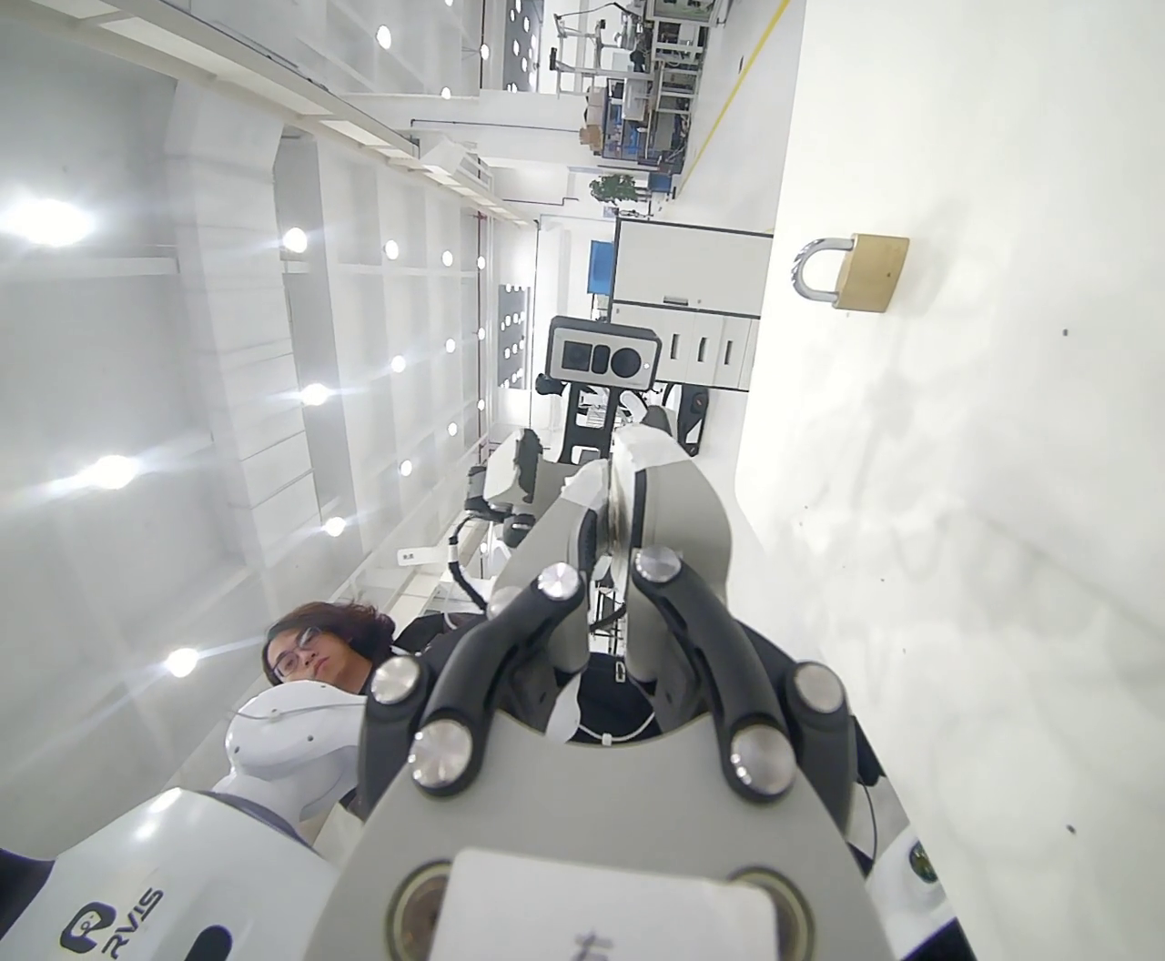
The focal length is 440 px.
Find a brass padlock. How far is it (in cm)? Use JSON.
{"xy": [871, 268], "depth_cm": 25.3}
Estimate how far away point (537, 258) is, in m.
5.999
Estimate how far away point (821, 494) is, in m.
0.329
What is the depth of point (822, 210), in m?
0.355
